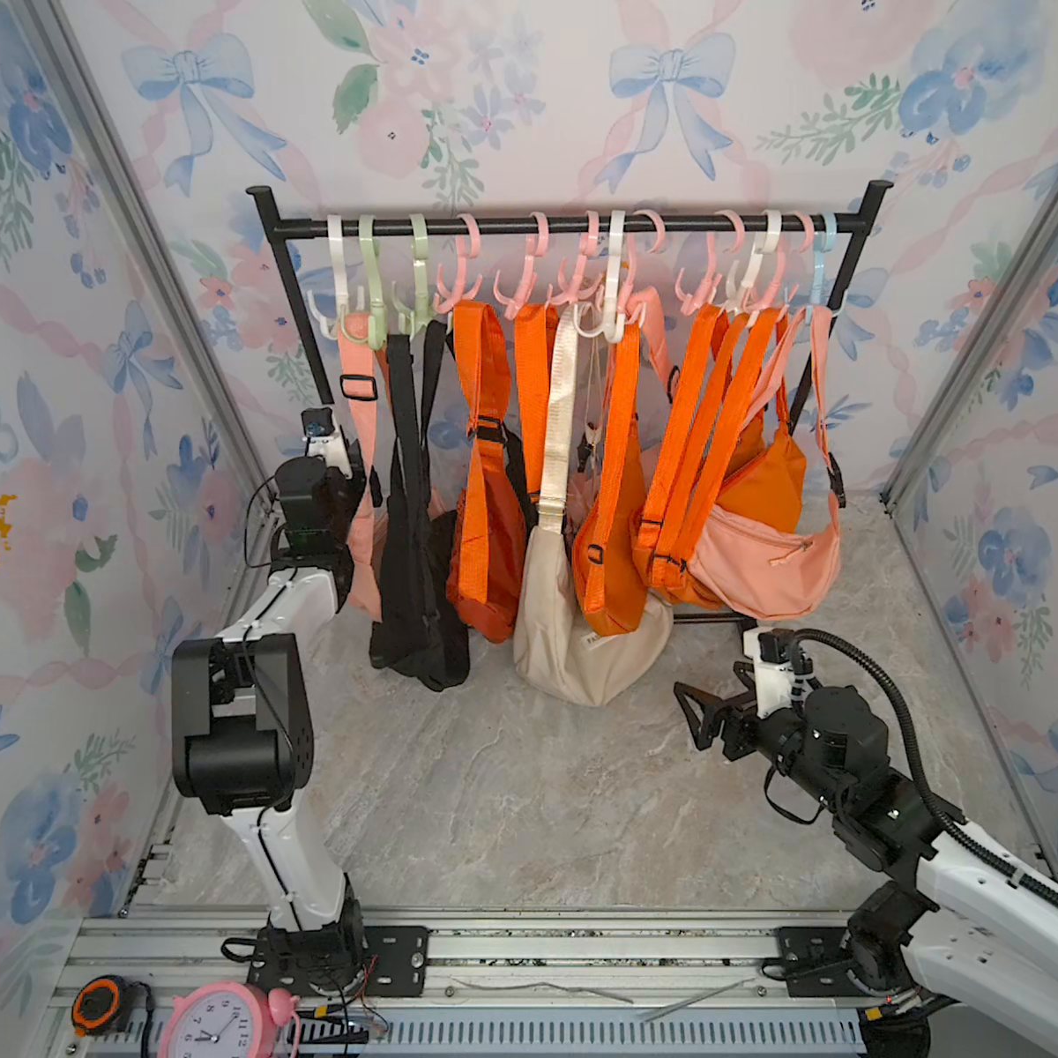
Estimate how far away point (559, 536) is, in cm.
85.4
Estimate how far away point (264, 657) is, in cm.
52.0
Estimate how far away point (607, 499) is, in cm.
76.9
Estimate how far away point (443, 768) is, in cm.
90.9
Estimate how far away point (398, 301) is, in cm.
76.5
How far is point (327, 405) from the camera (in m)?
0.813
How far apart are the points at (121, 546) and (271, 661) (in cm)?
47.9
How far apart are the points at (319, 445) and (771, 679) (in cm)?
58.5
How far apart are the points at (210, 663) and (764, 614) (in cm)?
71.4
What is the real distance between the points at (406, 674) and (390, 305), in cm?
44.5
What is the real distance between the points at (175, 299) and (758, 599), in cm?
93.0
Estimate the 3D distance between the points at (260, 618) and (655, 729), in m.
0.585
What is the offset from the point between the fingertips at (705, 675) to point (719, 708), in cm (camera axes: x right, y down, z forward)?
-1.1, 1.7, -10.2
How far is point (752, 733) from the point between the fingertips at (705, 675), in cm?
10.5
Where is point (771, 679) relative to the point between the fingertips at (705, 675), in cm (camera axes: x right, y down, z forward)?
4.5, -1.3, -9.7
